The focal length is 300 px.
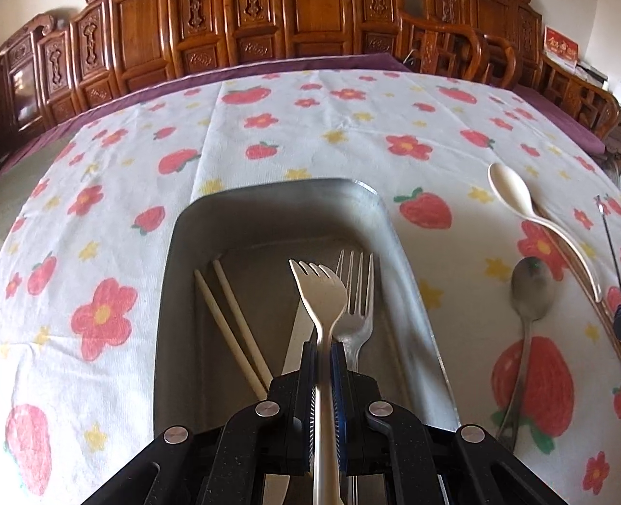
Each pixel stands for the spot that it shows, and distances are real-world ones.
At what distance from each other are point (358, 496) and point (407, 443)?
9.3cm

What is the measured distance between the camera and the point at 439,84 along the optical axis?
0.483m

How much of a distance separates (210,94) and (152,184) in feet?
0.860

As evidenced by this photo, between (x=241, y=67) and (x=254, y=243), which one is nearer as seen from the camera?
(x=254, y=243)

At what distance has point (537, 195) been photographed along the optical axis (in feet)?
0.866

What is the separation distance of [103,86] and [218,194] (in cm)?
128.9

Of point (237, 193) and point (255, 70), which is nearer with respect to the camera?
point (237, 193)

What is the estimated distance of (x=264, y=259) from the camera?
0.676ft

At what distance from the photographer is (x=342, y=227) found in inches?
8.09

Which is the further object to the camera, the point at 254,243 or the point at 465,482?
the point at 254,243

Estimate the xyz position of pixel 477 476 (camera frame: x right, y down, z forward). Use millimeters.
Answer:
(37, 49, 43)

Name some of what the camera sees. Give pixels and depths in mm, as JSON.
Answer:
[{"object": "gray metal box", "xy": [275, 200], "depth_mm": 186}, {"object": "white cloth", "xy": [131, 152], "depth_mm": 335}, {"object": "cream fork", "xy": [323, 296], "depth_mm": 134}]

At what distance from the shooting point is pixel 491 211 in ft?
0.795

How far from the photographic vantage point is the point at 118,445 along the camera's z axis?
12.4 cm

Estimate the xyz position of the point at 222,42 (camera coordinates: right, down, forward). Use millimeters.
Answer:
(-346, -817, 895)

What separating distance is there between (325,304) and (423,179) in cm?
19.9

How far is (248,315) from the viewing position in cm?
18.1

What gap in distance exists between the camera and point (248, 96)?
41.7 cm
